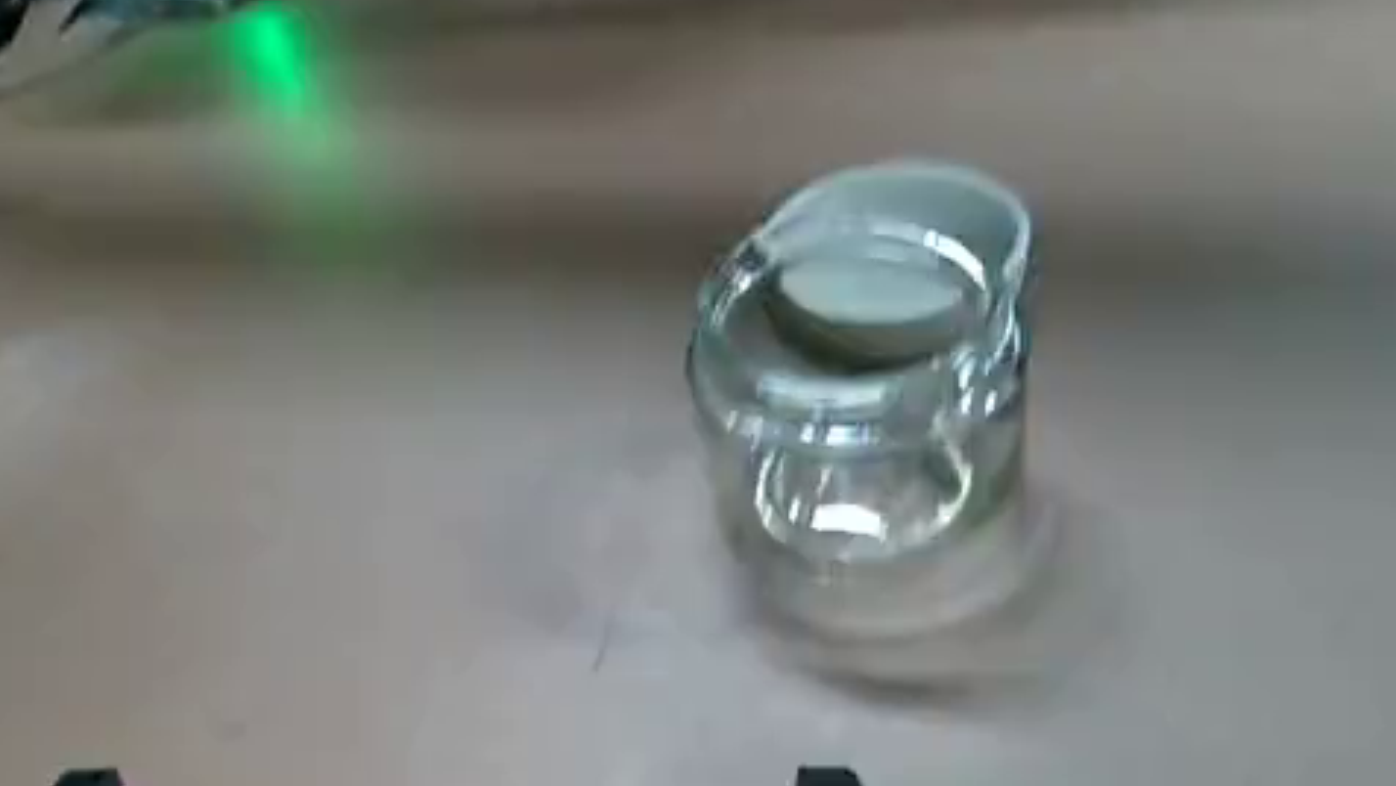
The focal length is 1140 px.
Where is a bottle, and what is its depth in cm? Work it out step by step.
Position in the image: (863, 409)
Edges: (697, 411), (1025, 402)
Size in pixels = √((1025 - 697)² + (411 - 402)²) = 328 px
True size ≈ 8.6 cm
Depth = focal length × true size / size in pixels = 1140 × 8.6 / 328 = 29.9 cm
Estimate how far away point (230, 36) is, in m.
0.739
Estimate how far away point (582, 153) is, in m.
0.503
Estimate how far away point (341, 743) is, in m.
0.298
